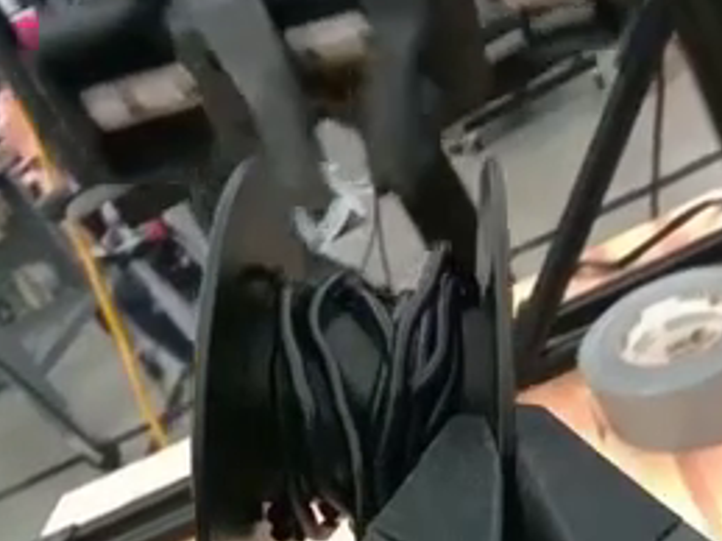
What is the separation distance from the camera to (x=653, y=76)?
0.612m

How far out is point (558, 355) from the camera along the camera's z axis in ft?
2.297

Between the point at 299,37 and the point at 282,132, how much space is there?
1.93 inches

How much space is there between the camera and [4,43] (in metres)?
1.071

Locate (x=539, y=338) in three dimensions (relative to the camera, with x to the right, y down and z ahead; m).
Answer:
(0.141, 0.054, 0.700)

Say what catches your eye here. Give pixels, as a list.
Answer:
- cord [335, 383]

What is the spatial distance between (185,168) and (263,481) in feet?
0.671

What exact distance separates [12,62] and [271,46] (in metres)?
0.917

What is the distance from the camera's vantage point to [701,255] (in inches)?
27.83

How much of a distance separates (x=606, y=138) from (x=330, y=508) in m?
0.551

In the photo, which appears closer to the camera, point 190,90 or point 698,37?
point 190,90

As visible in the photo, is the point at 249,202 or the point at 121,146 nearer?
the point at 249,202

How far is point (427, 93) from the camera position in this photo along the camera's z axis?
0.247 meters

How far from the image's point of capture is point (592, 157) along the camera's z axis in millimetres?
640

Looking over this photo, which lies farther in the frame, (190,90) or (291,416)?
(190,90)

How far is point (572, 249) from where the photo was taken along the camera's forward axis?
2.176ft

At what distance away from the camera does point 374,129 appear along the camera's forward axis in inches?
9.29

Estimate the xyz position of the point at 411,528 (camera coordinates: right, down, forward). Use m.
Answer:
(0.004, 0.021, 0.071)
